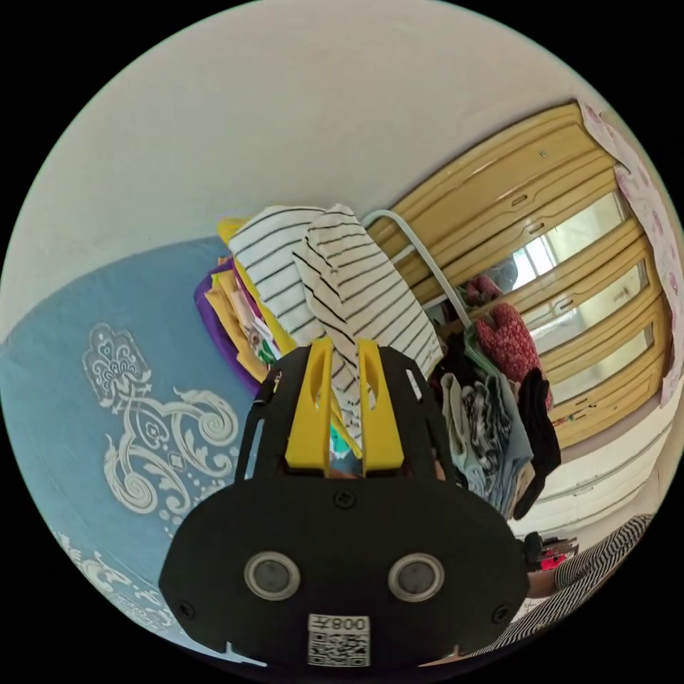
point (386, 277) depth ... 26.9 centimeters
